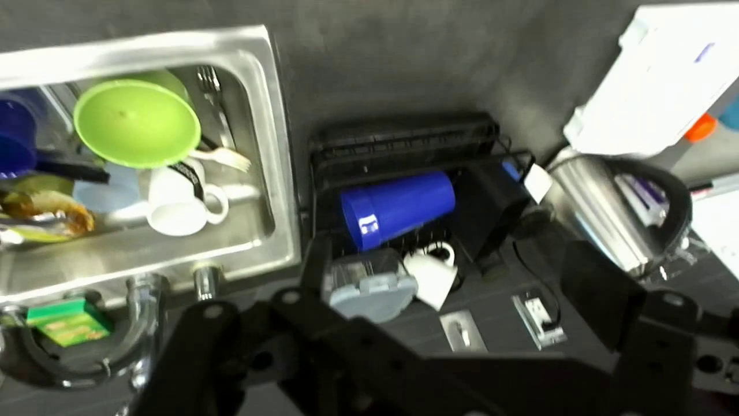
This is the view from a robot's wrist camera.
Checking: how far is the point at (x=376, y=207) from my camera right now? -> Roughly 0.597 metres.
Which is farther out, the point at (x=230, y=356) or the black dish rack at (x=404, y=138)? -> The black dish rack at (x=404, y=138) is further away.
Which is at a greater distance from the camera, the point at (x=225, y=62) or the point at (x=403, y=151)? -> The point at (x=403, y=151) is the more distant one.
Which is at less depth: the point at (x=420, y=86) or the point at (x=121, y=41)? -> That's the point at (x=121, y=41).
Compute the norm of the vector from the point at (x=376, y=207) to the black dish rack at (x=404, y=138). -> About 0.104 metres.
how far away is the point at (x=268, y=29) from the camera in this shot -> The camera is 0.472 metres from the point at (x=268, y=29).
